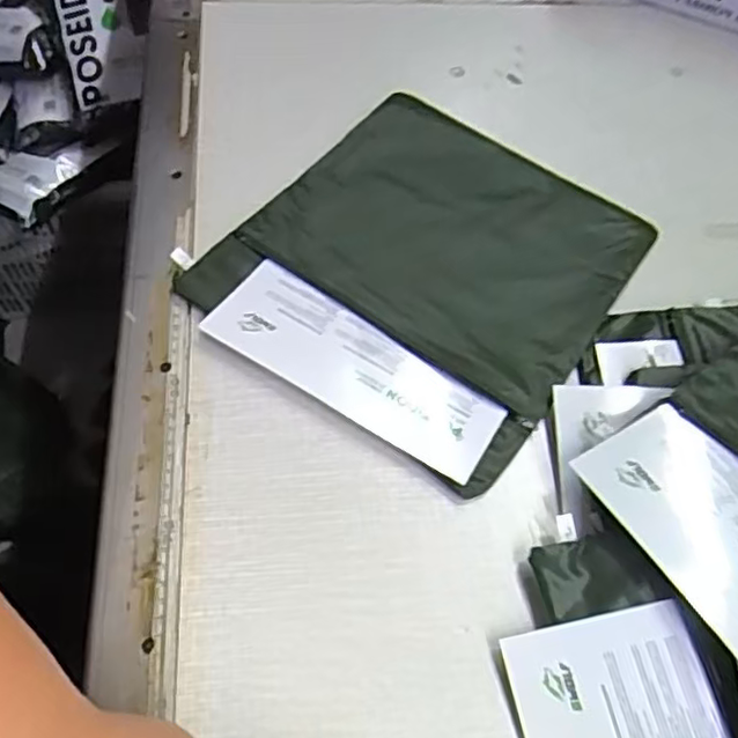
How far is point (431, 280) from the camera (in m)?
0.551
